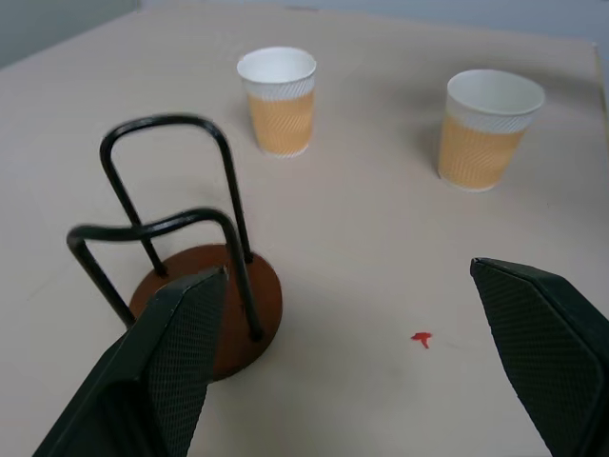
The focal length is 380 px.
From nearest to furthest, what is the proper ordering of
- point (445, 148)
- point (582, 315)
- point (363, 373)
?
1. point (582, 315)
2. point (363, 373)
3. point (445, 148)

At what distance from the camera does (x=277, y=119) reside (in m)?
0.35

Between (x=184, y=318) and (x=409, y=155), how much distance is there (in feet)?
1.11

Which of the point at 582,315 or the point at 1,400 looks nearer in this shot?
the point at 582,315

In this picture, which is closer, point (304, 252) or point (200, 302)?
point (200, 302)

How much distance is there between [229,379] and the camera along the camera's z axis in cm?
22.7

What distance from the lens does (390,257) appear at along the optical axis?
28.8 centimetres

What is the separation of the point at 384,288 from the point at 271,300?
80 mm

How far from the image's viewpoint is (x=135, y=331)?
0.223ft

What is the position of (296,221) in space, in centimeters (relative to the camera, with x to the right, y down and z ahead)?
(-0.7, -0.7, 31.6)

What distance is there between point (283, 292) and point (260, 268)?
0.02 meters

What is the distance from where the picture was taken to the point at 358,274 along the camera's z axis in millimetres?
275

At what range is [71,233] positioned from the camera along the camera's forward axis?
146 millimetres

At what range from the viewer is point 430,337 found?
0.783 ft

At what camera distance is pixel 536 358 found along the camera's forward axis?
0.07 metres

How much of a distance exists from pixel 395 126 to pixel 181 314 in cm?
37.9

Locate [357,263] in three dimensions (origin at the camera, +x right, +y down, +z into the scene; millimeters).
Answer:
(40, 25, 283)

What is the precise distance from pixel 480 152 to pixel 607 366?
277mm

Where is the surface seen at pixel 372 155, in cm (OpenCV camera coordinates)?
(6.8, -7.5, 37.6)

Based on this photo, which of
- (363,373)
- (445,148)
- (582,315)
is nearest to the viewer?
(582,315)

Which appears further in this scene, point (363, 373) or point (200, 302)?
point (363, 373)

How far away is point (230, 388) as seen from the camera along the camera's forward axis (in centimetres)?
22.3

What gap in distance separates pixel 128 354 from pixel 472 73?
0.33 m
